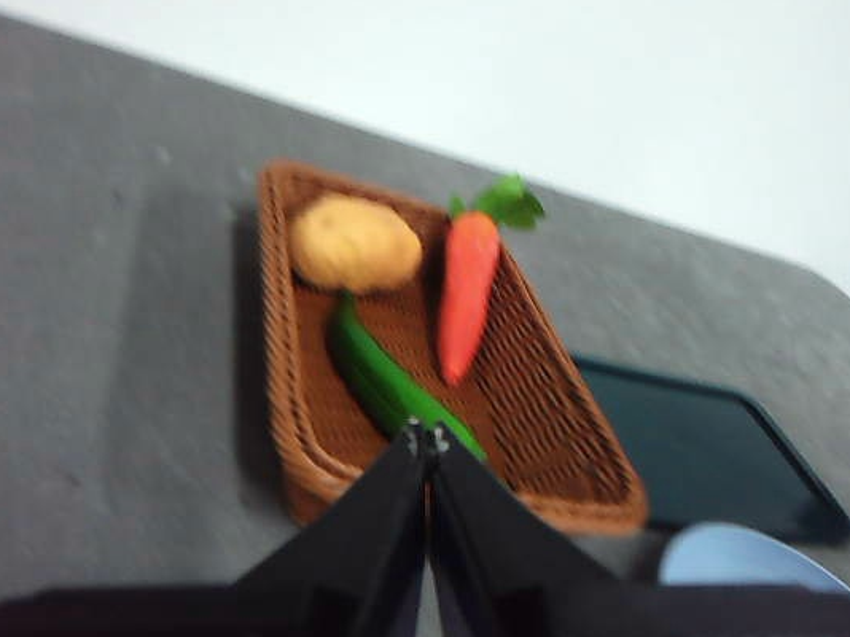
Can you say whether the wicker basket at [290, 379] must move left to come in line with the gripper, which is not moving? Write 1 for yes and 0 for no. 0
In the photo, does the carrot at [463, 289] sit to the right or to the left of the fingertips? right
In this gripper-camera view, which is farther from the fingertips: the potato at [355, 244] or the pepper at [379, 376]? the potato
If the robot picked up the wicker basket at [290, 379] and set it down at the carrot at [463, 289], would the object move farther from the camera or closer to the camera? farther
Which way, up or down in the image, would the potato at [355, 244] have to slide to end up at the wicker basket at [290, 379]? down
